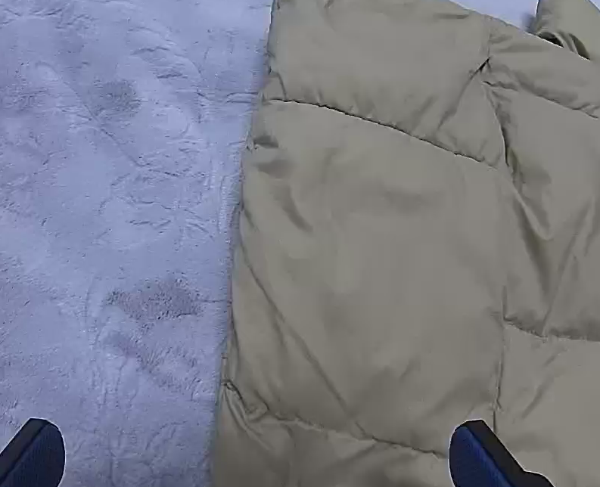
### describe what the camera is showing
A tan, padded fabric item with stitched seams lies on a pale bluish fuzzy surface, with two dark gripper tips at the bottom of the frame.

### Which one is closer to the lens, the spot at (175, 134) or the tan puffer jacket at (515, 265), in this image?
the tan puffer jacket at (515, 265)

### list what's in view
tan quilted item, pale fuzzy fabric, two dark gripper tips

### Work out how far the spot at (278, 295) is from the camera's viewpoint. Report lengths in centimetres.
15.9 centimeters

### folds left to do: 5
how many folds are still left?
5 folds

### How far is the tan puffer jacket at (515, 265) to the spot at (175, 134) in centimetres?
16.2 centimeters

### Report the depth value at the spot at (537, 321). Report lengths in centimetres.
17.3 centimeters

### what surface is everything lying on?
a pale, plush blanket-like fabric

